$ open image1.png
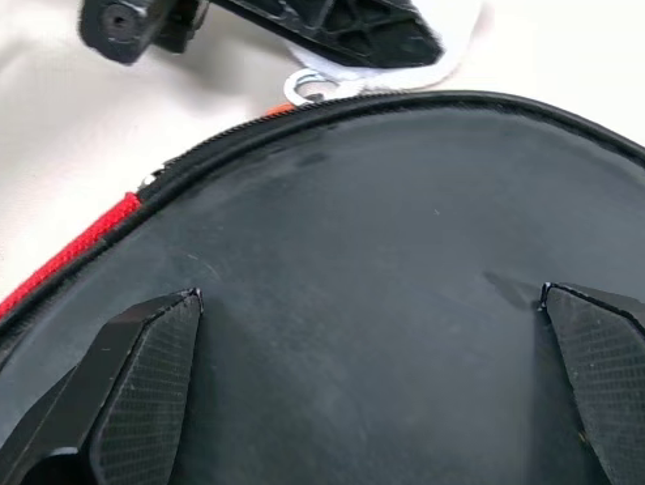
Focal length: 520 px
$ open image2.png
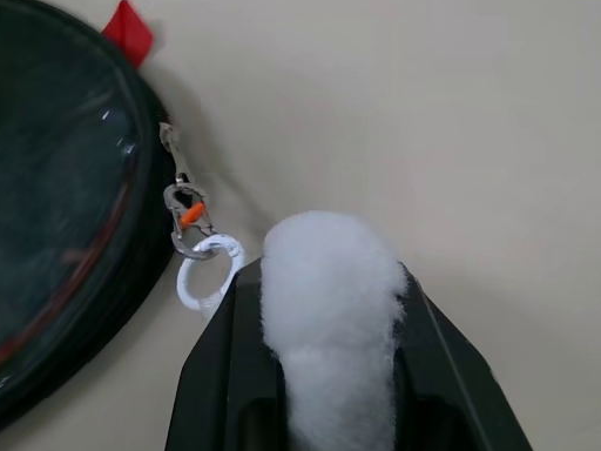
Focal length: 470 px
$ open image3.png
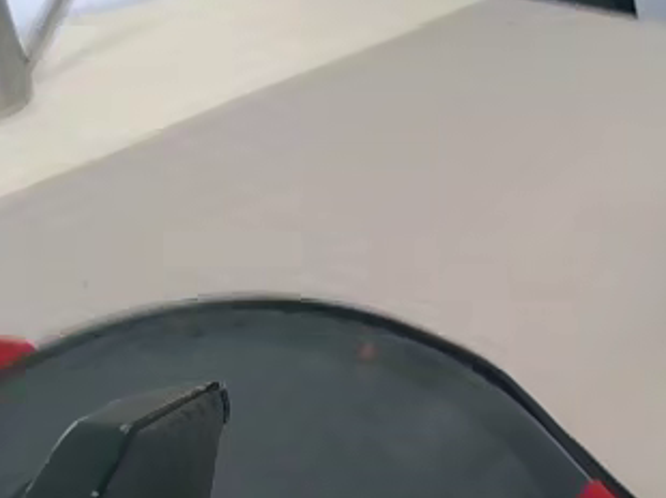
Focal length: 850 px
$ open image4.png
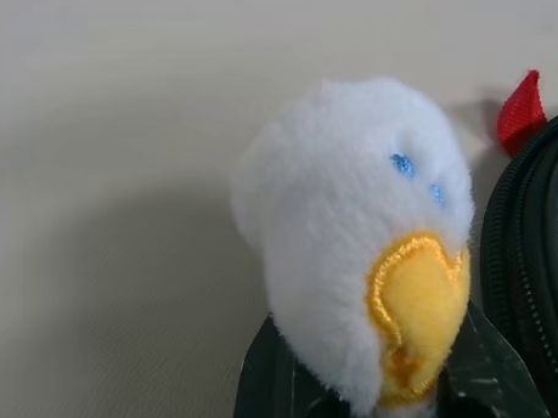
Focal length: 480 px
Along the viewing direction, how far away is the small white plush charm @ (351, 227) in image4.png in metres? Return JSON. {"answer_m": 0.059}
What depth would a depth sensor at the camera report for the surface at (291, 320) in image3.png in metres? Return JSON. {"answer_m": 0.267}
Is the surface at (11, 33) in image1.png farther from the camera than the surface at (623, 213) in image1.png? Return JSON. {"answer": true}
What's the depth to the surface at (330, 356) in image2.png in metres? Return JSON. {"answer_m": 0.062}
